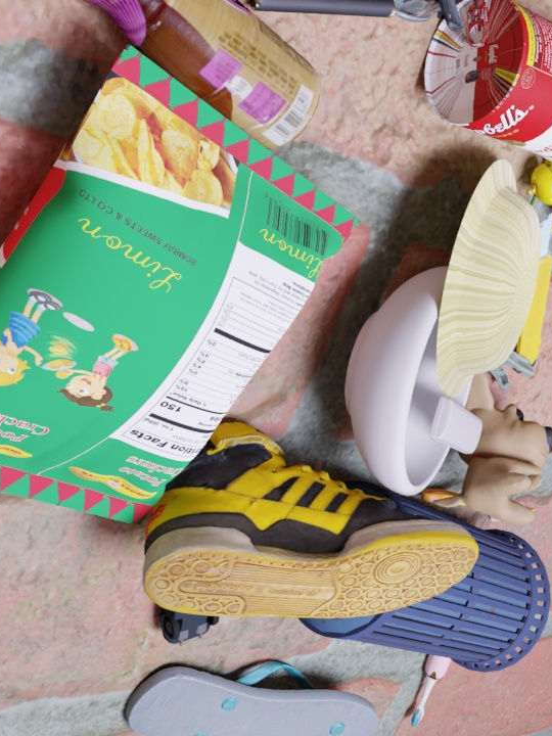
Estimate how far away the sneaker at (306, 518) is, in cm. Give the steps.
Edge pixels: (190, 463), (450, 588)
Physical size across the view ≈ 21.1 cm
Apparent size = √((450 − 190)² + (588 − 463)²) = 288 px
Focal length ≈ 940 px
Distance from the camera = focal length × physical size ÷ apparent size = 940 × 21.1 ÷ 288 = 68.9 cm
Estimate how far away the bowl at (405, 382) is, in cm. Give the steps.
Edge pixels: (387, 298), (429, 484)
Physical size across the view ≈ 14.6 cm
Apparent size = √((429 − 387)² + (484 − 298)²) = 191 px
Distance from the camera = focal length × physical size ÷ apparent size = 940 × 14.6 ÷ 191 = 71.9 cm
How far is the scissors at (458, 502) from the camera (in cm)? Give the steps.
Edge pixels: (420, 495), (532, 517)
Physical size across the view ≈ 10.9 cm
Apparent size = √((532 − 420)² + (517 − 495)²) = 114 px
Distance from the camera = focal length × physical size ÷ apparent size = 940 × 10.9 ÷ 114 = 89.9 cm
